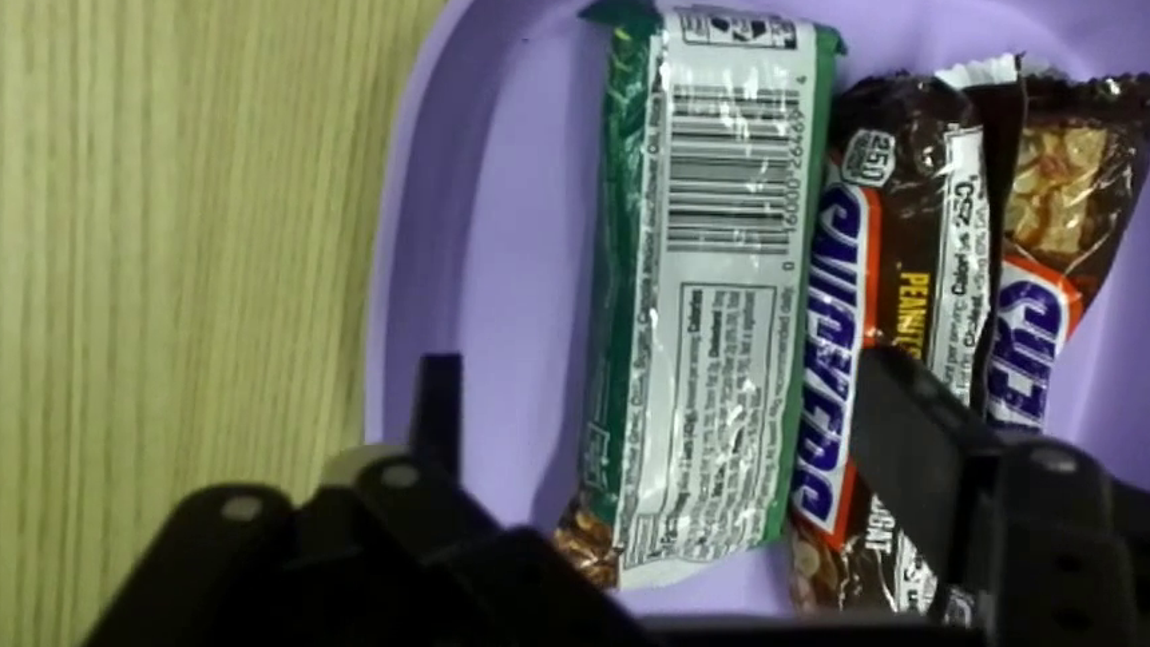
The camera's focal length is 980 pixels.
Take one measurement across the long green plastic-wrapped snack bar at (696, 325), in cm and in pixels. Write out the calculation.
Physical span: about 12.2 cm
Edge pixels: (683, 576), (714, 5)
Span in pixels = sqrt((714 - 683)^2 + (576 - 5)^2) = 572 px
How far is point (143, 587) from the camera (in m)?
0.098
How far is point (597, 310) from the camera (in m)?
0.206
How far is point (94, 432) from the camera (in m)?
0.215
